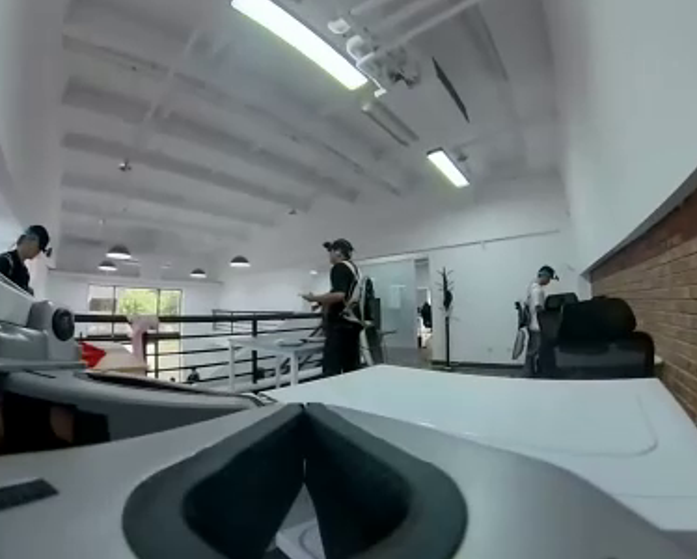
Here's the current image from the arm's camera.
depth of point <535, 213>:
4.07 m
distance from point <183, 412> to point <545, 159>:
4.99 m
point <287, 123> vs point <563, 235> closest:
Point <287, 123>
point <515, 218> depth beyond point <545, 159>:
0.62 m
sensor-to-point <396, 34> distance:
1.51 m
